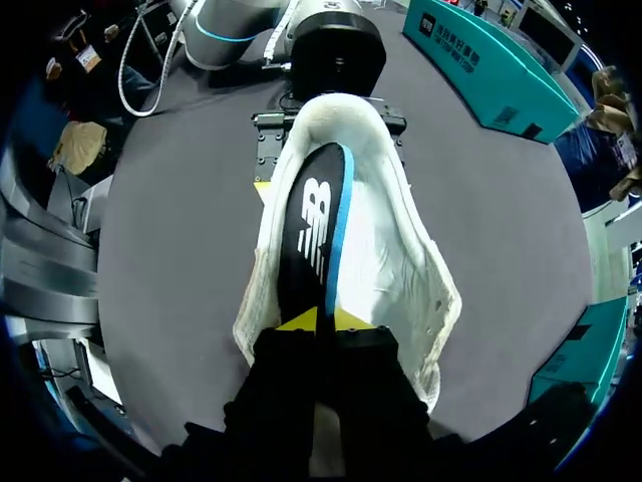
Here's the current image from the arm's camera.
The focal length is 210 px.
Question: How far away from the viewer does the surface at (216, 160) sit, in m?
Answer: 0.215 meters

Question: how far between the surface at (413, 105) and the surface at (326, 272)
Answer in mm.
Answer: 275 millimeters

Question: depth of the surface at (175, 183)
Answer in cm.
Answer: 20.7 centimeters

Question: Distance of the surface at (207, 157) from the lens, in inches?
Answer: 8.5 inches

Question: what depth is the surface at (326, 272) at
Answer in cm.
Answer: 10.3 centimeters

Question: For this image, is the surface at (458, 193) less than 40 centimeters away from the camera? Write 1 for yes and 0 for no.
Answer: 1

